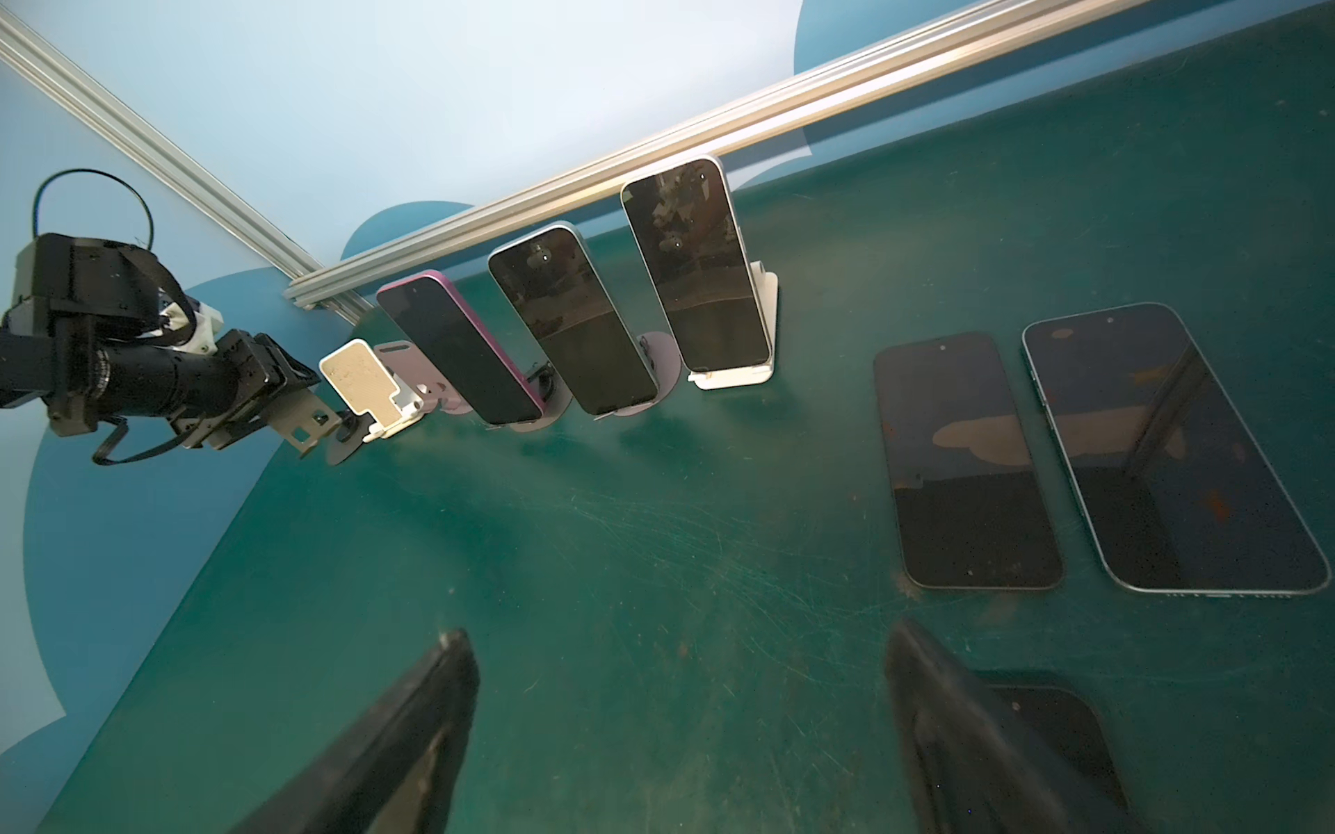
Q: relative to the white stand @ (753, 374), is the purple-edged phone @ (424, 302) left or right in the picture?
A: Left.
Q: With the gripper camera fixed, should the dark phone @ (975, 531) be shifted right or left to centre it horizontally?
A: Left.
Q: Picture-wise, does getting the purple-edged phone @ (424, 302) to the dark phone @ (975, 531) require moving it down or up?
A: Down.
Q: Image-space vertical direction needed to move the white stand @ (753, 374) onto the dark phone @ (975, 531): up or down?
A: Down.
